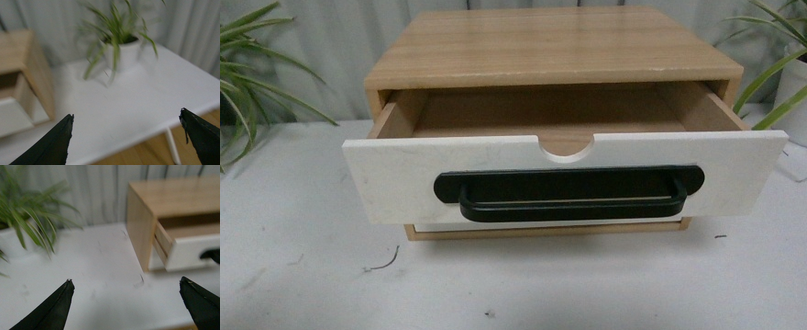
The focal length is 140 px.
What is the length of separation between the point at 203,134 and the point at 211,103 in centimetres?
48.5

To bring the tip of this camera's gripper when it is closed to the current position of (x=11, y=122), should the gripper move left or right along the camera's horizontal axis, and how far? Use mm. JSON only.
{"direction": "left", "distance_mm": 191}

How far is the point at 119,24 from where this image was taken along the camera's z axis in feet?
1.814

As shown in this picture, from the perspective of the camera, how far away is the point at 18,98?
243 millimetres

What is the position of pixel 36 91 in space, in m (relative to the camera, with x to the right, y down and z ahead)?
(-0.185, 0.018, 0.341)

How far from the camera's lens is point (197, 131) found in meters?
0.083

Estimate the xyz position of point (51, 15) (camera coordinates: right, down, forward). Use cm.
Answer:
(-22.5, -26.7, 52.3)

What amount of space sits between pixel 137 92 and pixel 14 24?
507 millimetres

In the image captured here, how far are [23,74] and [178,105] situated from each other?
0.463 m

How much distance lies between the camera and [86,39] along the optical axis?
0.640 meters

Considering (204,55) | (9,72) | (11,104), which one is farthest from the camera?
(204,55)

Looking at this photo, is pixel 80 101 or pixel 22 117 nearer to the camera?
pixel 22 117

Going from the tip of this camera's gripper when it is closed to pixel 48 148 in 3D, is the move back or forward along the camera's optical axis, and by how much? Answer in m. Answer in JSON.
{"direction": "back", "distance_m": 0.031}

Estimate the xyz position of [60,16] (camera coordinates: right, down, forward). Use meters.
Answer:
(-0.197, -0.270, 0.540)

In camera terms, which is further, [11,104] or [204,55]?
[204,55]

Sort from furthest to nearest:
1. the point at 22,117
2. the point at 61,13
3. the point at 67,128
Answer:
1. the point at 61,13
2. the point at 22,117
3. the point at 67,128

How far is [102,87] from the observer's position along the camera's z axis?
545 millimetres

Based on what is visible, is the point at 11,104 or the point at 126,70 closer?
the point at 11,104

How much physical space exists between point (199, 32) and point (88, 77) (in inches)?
26.00

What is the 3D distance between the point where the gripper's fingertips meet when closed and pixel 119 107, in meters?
0.370

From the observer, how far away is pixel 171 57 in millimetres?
696

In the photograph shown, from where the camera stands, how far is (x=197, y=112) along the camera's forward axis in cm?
43.5

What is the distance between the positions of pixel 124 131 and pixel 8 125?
0.909ft

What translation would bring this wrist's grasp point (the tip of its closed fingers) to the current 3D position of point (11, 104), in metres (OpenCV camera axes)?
(-0.175, 0.013, 0.128)

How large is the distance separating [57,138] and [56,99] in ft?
1.517

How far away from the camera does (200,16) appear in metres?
0.685

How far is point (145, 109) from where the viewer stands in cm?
45.2
